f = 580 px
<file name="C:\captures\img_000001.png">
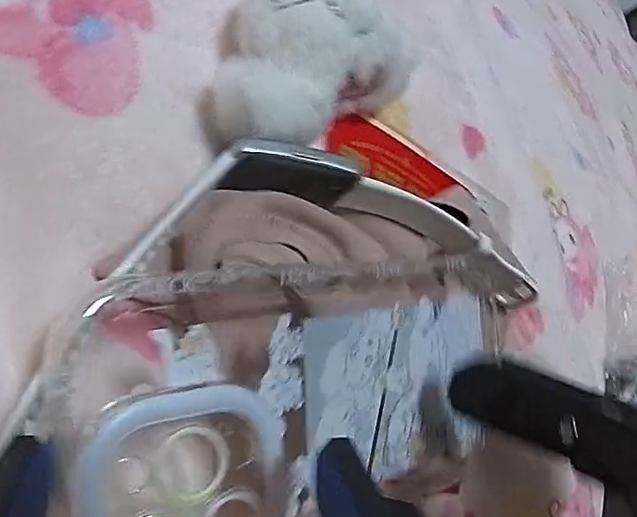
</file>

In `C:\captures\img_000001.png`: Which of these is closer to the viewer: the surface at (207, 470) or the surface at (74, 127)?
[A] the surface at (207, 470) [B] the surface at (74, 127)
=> A
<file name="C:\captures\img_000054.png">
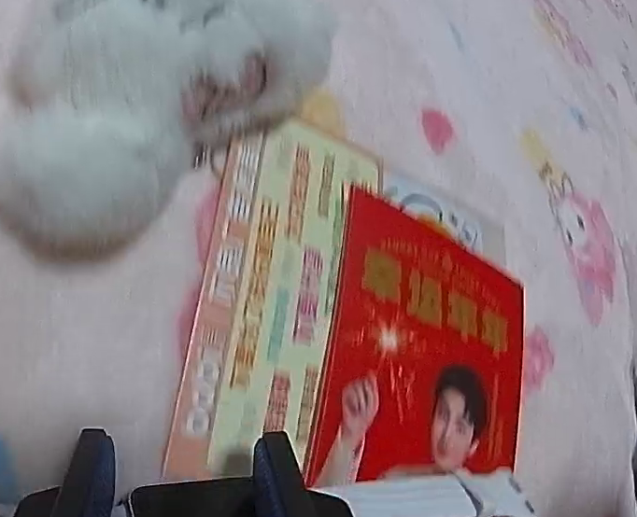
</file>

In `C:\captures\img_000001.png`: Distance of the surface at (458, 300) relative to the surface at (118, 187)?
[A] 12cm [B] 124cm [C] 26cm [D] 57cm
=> A
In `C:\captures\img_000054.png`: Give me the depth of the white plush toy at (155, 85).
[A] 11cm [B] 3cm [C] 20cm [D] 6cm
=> A
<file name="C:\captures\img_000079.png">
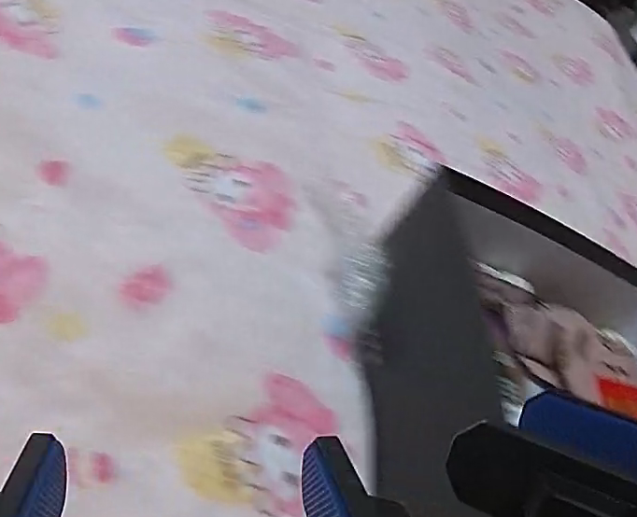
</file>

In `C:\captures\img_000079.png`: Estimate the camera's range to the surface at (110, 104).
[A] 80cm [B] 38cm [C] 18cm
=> B
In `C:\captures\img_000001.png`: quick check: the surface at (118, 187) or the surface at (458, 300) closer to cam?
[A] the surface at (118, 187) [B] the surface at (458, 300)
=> A
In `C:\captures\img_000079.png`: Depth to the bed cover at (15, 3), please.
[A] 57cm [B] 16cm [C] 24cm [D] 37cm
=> D
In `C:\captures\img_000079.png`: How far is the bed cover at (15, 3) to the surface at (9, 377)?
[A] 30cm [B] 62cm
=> A
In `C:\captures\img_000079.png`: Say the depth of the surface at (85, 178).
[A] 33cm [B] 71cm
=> A
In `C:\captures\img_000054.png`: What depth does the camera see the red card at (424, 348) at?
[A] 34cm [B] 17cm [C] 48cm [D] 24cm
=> B
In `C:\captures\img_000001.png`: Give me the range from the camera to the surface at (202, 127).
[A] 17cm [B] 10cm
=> A
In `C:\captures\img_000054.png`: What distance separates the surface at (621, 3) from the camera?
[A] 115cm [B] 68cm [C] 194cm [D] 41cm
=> B
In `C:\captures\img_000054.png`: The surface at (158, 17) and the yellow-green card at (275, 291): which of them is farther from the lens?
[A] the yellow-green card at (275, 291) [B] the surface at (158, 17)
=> A
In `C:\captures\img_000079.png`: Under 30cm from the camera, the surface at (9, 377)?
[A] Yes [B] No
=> A
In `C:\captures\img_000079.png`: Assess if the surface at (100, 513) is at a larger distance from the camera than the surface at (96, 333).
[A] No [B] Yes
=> A
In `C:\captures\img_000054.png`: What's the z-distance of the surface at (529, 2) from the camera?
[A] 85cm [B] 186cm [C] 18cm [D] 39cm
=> D
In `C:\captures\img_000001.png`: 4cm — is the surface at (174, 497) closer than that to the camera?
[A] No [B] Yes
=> A
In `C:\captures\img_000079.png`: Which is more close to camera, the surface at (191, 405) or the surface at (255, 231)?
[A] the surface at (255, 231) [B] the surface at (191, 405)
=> B
